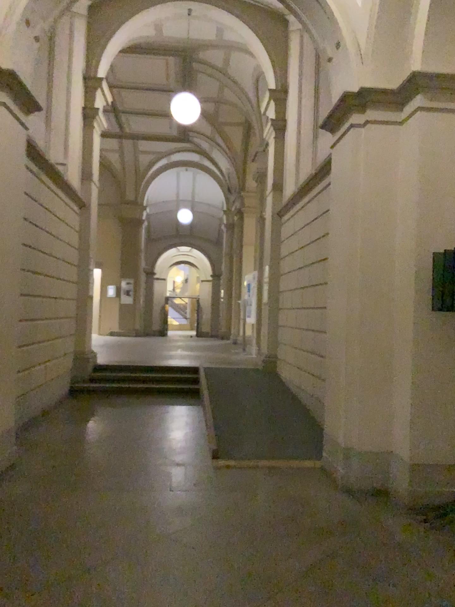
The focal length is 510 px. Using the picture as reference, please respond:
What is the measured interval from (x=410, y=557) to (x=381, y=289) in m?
1.81

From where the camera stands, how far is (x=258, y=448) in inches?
188

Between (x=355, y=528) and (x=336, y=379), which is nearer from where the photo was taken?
(x=355, y=528)

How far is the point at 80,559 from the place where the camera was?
2.69 m

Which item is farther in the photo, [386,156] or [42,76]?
[42,76]

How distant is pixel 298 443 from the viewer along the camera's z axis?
4.95 meters

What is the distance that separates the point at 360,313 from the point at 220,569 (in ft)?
7.01

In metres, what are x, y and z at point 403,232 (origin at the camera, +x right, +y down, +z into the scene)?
(1.27, -0.47, 3.65)

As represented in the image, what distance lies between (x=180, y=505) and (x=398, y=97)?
131 inches

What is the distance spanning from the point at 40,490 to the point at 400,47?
4.24 m

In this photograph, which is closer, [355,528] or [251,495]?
[355,528]

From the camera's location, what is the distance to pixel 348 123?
13.6ft

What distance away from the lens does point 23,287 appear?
14.8ft

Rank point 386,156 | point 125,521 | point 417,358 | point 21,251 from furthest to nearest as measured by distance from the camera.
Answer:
point 21,251 → point 386,156 → point 417,358 → point 125,521

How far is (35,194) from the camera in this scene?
187 inches

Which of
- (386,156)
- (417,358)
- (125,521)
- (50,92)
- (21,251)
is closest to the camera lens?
(125,521)

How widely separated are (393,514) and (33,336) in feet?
11.5

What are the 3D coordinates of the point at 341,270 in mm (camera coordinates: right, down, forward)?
(934, -216, 4121)

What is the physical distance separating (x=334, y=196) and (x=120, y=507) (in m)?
2.90

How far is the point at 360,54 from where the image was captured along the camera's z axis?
4008 millimetres

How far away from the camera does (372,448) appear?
3.86 m

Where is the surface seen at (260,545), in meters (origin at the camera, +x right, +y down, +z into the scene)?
(0.20, 1.43, 2.91)

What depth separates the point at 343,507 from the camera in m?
3.50
